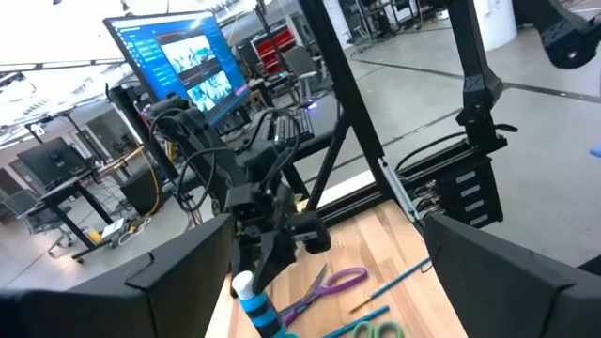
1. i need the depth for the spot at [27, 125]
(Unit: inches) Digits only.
171.1
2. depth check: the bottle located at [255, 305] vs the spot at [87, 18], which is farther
spot at [87, 18]
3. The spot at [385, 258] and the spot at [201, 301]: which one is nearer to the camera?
spot at [201, 301]
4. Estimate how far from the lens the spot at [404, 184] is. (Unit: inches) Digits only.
27.7
